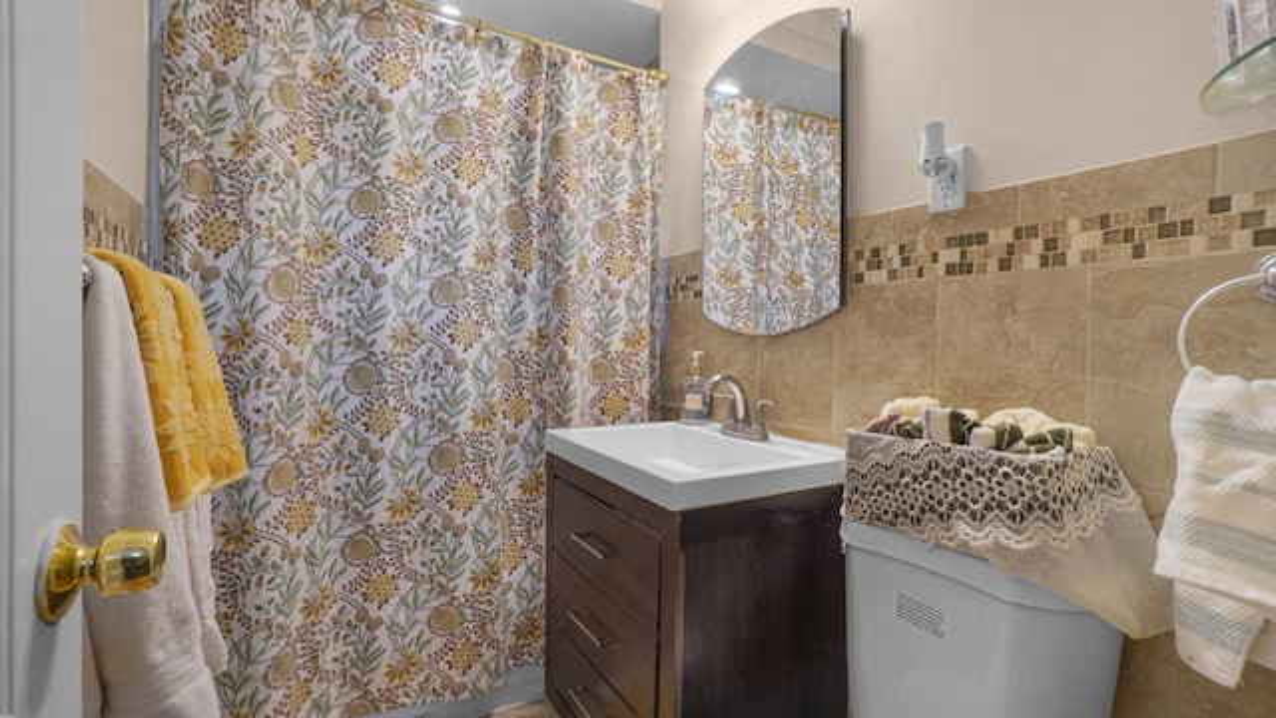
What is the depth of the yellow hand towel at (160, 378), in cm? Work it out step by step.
Opposite edges: (113, 250), (195, 498)
Real size ≈ 35.6 cm
Size in pixels = sqrt((195 - 113)^2 + (498 - 250)^2) = 261 px
Focal length ≈ 580 px
Depth = focal length * real size / size in pixels = 580 * 35.6 / 261 = 79.1 cm
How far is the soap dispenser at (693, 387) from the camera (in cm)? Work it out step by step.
Opposite edges: (696, 350), (695, 423)
Real size ≈ 23.5 cm
Size in pixels = sqrt((696 - 695)^2 + (423 - 350)^2) = 73 px
Depth = focal length * real size / size in pixels = 580 * 23.5 / 73 = 186.7 cm
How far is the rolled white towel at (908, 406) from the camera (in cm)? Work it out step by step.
Opposite edges: (880, 408), (939, 406)
Real size ≈ 11.3 cm
Size in pixels = sqrt((939 - 880)^2 + (408 - 406)^2) = 59 px
Depth = focal length * real size / size in pixels = 580 * 11.3 / 59 = 111.1 cm
